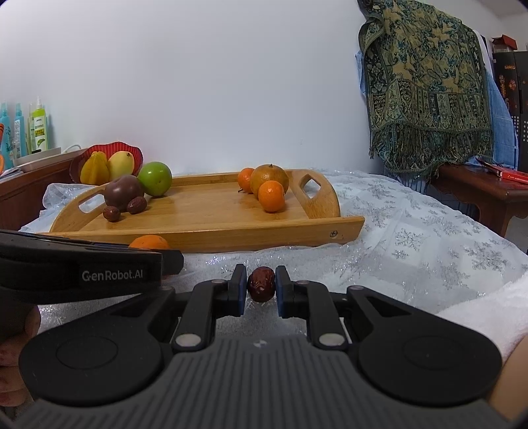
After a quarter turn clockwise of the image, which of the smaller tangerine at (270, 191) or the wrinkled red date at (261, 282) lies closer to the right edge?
the smaller tangerine
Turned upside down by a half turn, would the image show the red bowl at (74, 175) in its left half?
no
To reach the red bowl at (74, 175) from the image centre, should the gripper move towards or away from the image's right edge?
away from
